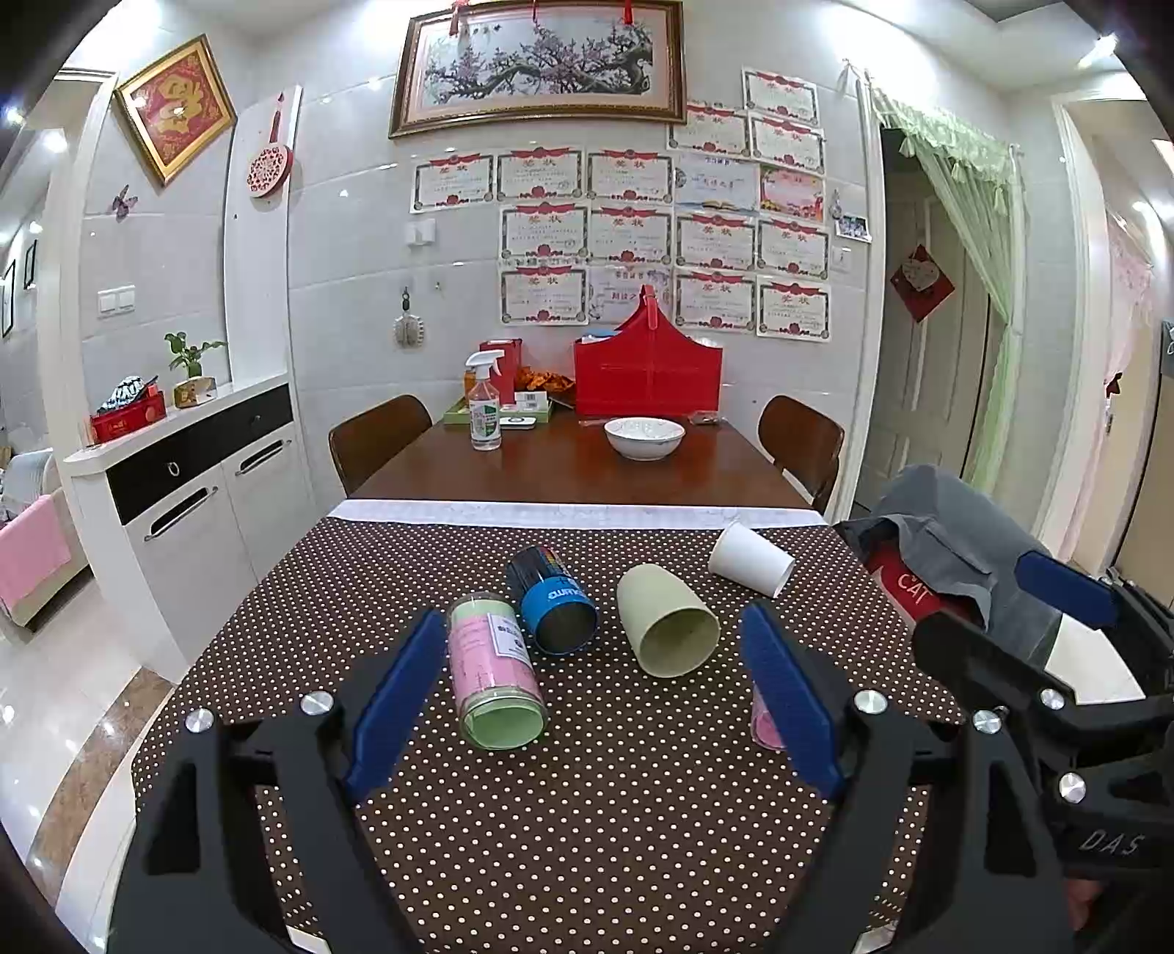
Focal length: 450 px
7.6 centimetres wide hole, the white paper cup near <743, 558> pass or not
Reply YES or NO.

YES

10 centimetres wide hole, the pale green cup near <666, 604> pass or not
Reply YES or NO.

YES

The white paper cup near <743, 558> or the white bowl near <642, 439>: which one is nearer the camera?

white paper cup

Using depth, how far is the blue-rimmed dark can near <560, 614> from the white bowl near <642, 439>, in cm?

52.5

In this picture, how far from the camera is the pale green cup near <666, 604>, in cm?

37.4

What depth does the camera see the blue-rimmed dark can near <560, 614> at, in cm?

41.3

